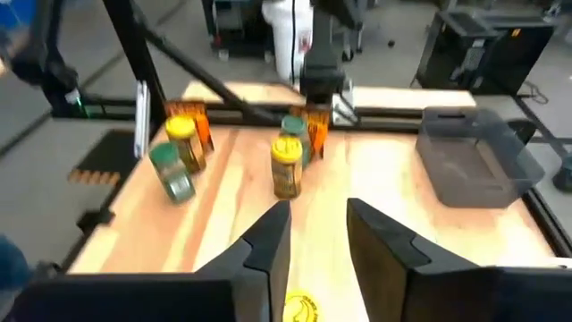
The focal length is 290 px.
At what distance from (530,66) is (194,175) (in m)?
2.626

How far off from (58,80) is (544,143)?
253.3cm

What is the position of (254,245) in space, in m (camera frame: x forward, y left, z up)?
(0.070, 0.008, -0.020)

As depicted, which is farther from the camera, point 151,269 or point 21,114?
point 21,114

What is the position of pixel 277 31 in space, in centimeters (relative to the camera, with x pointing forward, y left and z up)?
(212.2, 7.5, 96.2)

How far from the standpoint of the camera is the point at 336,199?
0.512 m

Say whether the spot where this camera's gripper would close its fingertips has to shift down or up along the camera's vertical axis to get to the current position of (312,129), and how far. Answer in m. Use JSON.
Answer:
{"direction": "up", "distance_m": 0.079}

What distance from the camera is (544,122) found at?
202.6 cm

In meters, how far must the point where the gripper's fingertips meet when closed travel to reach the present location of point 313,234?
0.367

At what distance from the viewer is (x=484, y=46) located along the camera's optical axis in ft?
6.188

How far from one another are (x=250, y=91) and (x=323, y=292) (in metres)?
0.543

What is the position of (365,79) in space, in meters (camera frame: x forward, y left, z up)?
(2.414, -0.648, 0.696)

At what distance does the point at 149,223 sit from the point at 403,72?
249.6 centimetres

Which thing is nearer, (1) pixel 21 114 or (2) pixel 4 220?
(2) pixel 4 220

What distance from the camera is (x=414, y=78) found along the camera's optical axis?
2407 mm

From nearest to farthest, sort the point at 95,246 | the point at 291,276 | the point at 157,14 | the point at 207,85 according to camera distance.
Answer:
1. the point at 291,276
2. the point at 95,246
3. the point at 207,85
4. the point at 157,14

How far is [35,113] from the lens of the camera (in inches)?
86.25

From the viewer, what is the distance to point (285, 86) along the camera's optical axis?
0.780m

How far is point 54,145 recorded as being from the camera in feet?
6.267

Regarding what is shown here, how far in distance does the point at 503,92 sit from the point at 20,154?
11.469 feet

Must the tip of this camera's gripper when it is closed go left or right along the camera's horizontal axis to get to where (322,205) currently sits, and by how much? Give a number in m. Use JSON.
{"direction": "right", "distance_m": 0.050}

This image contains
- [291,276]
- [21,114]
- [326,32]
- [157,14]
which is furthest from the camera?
[157,14]

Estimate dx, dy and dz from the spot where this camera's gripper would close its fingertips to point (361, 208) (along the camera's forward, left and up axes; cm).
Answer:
(-1.2, -1.4, 0.3)

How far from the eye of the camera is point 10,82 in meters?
2.539

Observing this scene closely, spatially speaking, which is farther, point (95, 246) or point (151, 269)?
point (95, 246)

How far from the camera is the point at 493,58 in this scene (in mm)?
2040

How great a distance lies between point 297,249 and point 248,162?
21.4 centimetres
